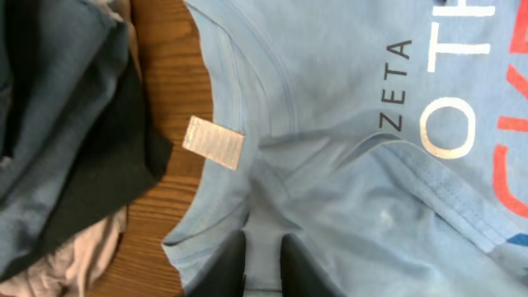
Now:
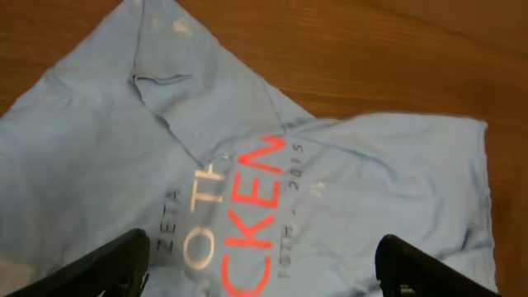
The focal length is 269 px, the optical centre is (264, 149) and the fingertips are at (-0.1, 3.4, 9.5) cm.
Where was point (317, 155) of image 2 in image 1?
out of view
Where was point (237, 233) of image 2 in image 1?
[522, 109]
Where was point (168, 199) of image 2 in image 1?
[392, 53]
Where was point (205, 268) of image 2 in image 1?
[460, 159]
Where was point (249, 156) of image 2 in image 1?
out of view
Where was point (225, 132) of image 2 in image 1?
out of view
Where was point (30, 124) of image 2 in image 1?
out of view
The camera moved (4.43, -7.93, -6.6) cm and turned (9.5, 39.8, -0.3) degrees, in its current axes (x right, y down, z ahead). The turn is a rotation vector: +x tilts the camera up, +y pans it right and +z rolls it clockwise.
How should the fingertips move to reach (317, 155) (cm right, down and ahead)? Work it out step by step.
Match in image 1: out of view, so can't triangulate
Estimated depth ≈ 34.0 cm
Right of the camera = (x - centre x) × depth / focal length = (317 - 264) × 34.0 / 269 = 6.7 cm
Down from the camera = (y - centre y) × depth / focal length = (155 - 149) × 34.0 / 269 = 0.8 cm
Offset = (right, down, depth) - fingertips = (6.7, 0.8, 34.0) - (-0.1, 3.4, 9.5) = (6.8, -2.6, 24.5) cm
Between the fingers? no
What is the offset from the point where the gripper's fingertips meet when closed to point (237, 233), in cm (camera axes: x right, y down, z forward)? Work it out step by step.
Match in image 1: (522, 109)
Lens distortion: small
With the camera's turn undone = (522, 109) rotated by (-9.5, -39.8, 0.3) degrees = (282, 161)
Shift in y = 161 - 233 = -72 px
Pixels from centre = 161 - 149 = 12 px
Depth = (focal length × move down - pixels from centre × move ahead) / shift = (269 × (-7.93) - 12 × (-6.6)) / (-72) = (-2133.17 - (-79.2)) / (-72) = -2053.97 / (-72) = 28.5 cm
Right of the camera = (x - centre x) × depth / focal length = (237 - 264) × 28.5 / 269 = -2.9 cm
Down from the camera = (y - centre y) × depth / focal length = (233 - 149) × 28.5 / 269 = 8.9 cm
Offset = (right, down, depth) - fingertips = (-2.9, 8.9, 28.5) - (-0.1, 3.4, 9.5) = (-2.8, 5.5, 19.0) cm
Between the fingers? no
